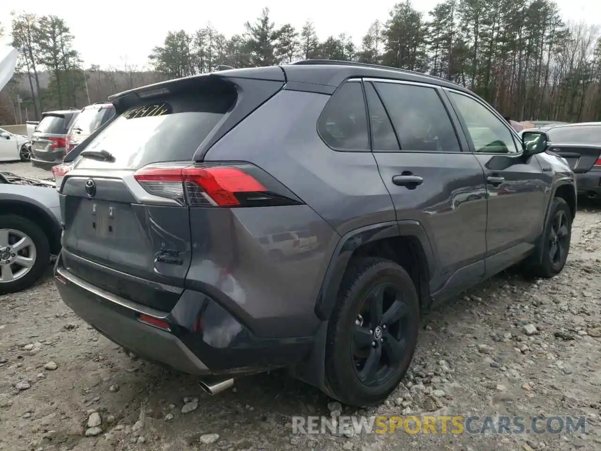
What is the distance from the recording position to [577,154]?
8086mm

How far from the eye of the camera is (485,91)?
43438mm

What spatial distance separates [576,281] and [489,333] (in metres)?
1.75

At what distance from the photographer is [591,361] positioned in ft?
9.61

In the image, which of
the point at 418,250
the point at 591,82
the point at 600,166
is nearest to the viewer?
the point at 418,250

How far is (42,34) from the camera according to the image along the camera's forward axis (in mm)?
43594

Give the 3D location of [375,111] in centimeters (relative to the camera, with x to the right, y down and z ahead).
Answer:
(42, -64, 249)

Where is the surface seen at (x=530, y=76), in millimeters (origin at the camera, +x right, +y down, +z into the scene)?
(22975, -14902, 44125)

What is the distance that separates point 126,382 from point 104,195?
127 cm

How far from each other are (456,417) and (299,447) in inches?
34.4

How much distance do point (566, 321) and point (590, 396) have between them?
112cm

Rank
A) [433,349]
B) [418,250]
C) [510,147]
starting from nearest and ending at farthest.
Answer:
[418,250] → [433,349] → [510,147]

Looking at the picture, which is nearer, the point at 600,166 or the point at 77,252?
the point at 77,252

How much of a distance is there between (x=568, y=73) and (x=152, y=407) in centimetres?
5200

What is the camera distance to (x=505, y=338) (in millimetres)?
3264

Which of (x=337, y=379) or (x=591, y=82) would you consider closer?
(x=337, y=379)

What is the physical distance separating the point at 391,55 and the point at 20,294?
42.6 meters

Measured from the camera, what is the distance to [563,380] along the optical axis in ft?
8.93

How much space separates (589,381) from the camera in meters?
2.70

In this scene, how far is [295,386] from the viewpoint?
8.61 feet

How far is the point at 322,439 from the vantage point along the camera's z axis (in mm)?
2191

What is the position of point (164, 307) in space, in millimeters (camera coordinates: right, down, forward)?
(-564, 342, 1833)

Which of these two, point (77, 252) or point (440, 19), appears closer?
point (77, 252)
